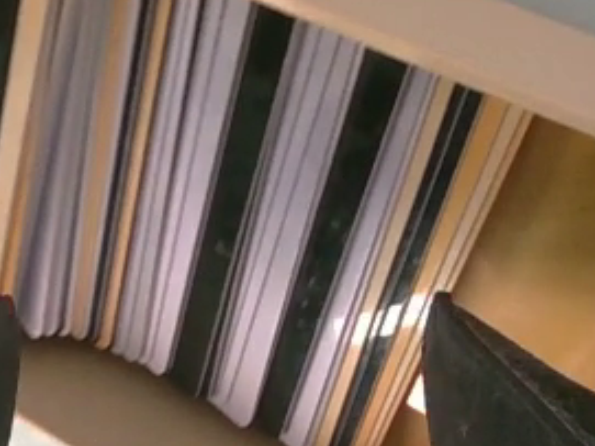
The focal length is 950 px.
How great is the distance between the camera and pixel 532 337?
0.520 ft

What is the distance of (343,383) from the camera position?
0.170 m

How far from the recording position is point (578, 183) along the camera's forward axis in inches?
5.64

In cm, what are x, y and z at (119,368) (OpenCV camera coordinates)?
(-3.6, 2.9, 18.9)

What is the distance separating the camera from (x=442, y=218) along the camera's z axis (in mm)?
149

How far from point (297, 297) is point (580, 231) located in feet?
0.156

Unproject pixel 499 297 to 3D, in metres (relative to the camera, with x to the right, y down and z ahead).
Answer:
(0.032, 0.012, 0.156)

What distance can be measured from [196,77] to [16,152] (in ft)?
0.109

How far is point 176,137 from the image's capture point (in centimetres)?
16.0

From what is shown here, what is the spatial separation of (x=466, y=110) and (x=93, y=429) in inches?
3.69

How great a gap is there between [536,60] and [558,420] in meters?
0.053

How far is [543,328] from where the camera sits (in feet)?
0.516

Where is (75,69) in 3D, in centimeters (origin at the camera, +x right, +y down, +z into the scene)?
(-3.7, -2.5, 15.3)

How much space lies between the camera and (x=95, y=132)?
0.162m

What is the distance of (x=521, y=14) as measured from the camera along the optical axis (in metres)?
0.151

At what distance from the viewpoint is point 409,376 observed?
0.546ft
